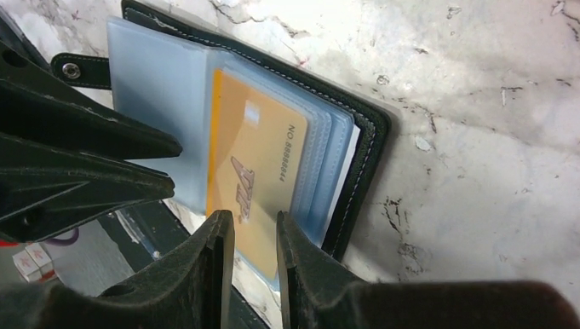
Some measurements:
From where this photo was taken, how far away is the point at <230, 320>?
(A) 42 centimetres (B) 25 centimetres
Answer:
B
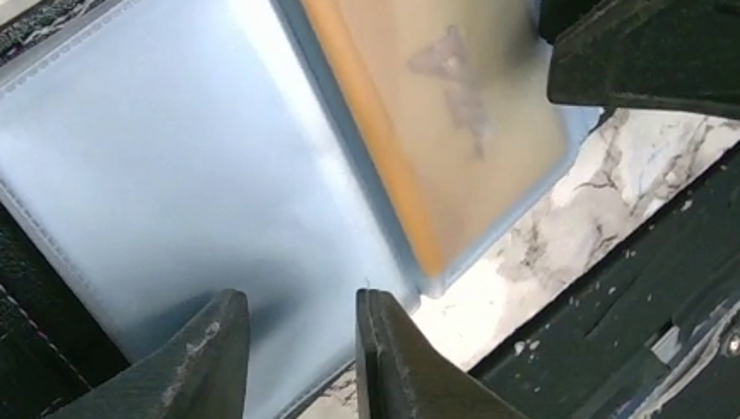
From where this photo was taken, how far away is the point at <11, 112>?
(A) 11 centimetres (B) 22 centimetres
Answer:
A
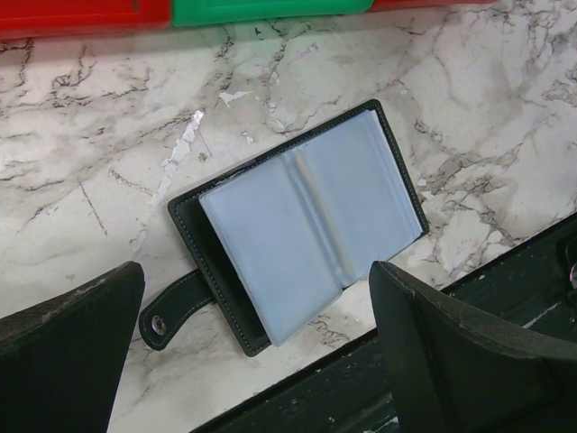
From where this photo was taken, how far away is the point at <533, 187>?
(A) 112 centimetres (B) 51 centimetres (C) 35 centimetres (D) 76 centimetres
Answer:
C
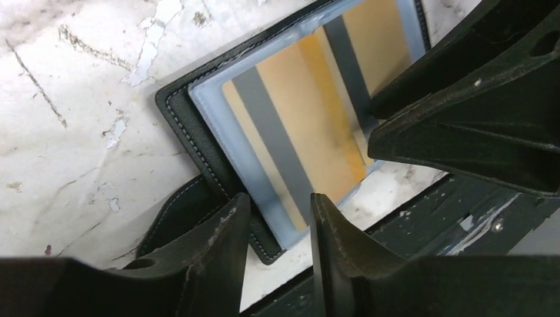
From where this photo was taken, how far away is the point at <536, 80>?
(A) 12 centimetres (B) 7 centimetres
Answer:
A
